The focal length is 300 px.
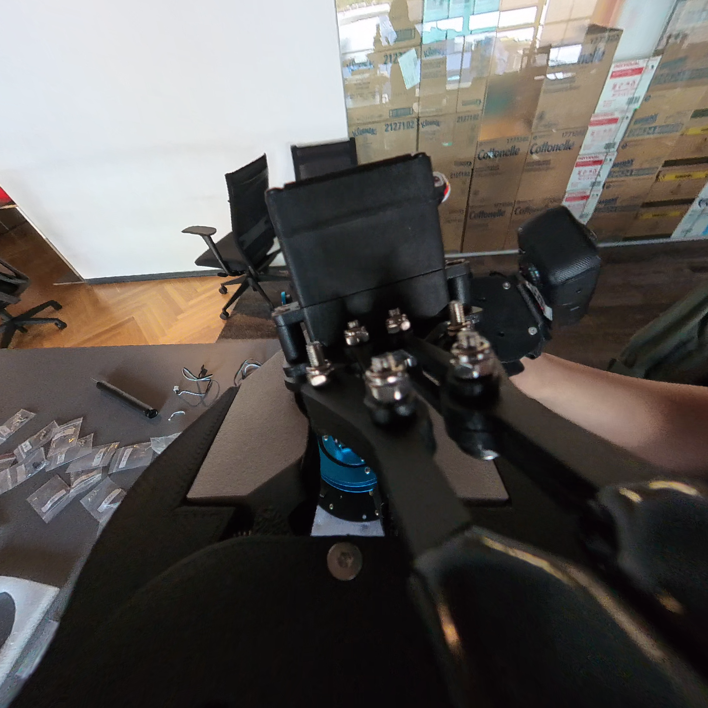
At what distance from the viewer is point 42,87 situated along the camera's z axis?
191.1 centimetres

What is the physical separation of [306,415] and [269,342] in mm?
527

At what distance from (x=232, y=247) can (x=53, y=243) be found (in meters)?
1.98

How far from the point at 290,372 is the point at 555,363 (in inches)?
10.41

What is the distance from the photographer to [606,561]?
4.6 cm

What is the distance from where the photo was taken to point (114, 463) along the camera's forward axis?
442 mm

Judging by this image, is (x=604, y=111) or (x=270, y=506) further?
(x=604, y=111)

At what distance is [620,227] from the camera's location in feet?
7.92

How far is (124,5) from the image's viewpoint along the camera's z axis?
163.9 cm

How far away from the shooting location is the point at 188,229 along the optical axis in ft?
6.29

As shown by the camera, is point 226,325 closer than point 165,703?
No

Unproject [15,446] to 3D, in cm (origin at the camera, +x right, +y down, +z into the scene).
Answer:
(-54.9, 15.1, 48.2)

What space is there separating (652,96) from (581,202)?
24.79 inches

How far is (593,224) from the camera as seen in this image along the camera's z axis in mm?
2407

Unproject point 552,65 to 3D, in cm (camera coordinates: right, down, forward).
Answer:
(117.8, -170.9, 175.9)

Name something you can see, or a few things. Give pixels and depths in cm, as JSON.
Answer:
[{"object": "bare forearm", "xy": [613, 406], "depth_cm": 24.7}, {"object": "black rod", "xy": [126, 398], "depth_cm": 50.8}]

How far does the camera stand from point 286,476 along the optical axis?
7.3 centimetres

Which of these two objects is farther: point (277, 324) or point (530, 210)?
point (530, 210)
